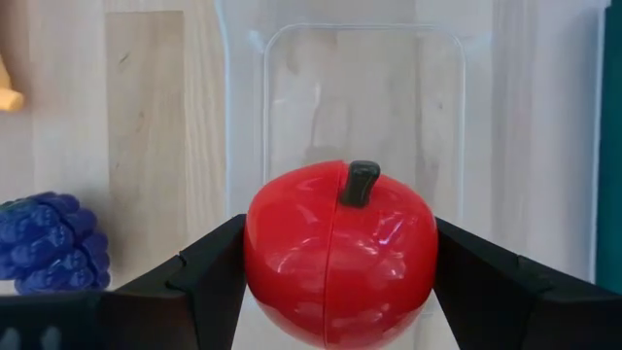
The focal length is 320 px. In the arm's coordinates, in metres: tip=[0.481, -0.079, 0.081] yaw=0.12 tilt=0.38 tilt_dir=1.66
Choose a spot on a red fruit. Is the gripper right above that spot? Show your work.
Red fruit: at (342, 238)
Spot straight below the gripper: (342, 232)
Gap right in the picture: about -0.003 m
Gap up in the picture: about 0.003 m
Picture right, in the arm's axes = (cos(yaw), sin(yaw)) = (cos(0.12), sin(0.12)) = (0.993, 0.120)
Picture up, in the arm's axes = (-sin(yaw), cos(yaw)) = (-0.120, 0.993)
Move = gap right * picture right + gap up * picture up = -0.003 * (0.993, 0.120) + 0.003 * (-0.120, 0.993) = (-0.003, 0.003) m
Goal = tip + move = (0.481, -0.079) + (-0.003, 0.003) = (0.478, -0.076) m
Distance to move = sqrt((-0.003)^2 + 0.003^2) = 0.004 m
Lined up (within 0.02 m)? 0.004 < 0.02, so yes
